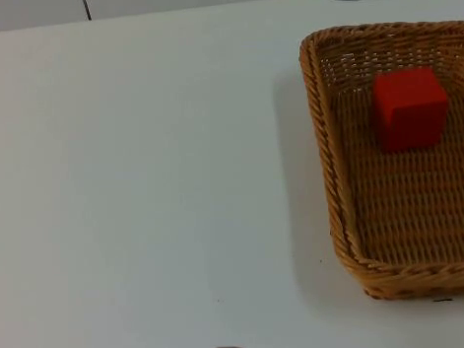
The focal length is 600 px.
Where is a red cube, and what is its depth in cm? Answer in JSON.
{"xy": [409, 97], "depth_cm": 49.9}
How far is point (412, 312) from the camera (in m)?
0.445
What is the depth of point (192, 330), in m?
0.439
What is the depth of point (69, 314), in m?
0.450
